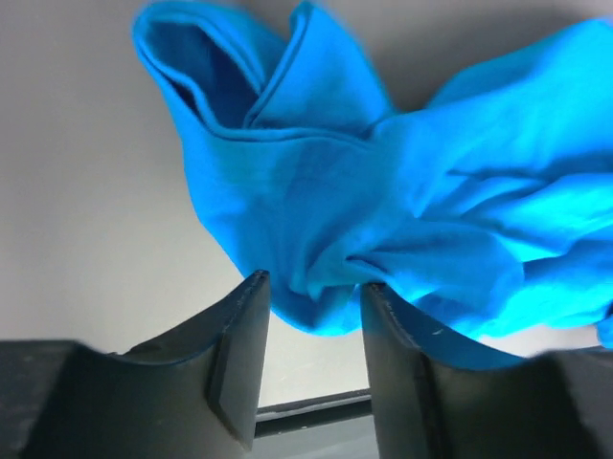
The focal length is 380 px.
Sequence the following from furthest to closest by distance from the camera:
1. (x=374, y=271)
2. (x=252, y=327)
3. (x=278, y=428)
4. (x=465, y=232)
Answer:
(x=278, y=428)
(x=465, y=232)
(x=374, y=271)
(x=252, y=327)

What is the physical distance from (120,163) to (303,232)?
0.303ft

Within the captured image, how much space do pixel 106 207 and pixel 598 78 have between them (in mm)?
250

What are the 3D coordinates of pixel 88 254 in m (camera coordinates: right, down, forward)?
(-0.114, 0.013, 0.189)

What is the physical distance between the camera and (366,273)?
0.141 m

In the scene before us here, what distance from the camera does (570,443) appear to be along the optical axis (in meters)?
0.030

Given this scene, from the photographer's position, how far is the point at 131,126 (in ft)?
0.534

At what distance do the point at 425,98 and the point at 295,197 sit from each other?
9.5cm

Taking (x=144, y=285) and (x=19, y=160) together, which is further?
(x=144, y=285)

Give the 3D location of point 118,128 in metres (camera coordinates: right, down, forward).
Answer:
(-0.084, -0.044, 0.162)

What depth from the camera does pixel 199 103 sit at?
0.141 metres

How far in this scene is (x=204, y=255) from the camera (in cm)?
20.8

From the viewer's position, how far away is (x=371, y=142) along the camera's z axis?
15.6 centimetres

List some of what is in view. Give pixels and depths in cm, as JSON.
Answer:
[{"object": "blue shirt", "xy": [383, 191], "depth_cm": 15.3}]

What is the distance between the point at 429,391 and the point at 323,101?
12.9 cm

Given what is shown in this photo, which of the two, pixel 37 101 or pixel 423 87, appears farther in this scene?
pixel 423 87

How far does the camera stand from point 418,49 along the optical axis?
0.587ft

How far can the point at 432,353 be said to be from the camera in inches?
2.68
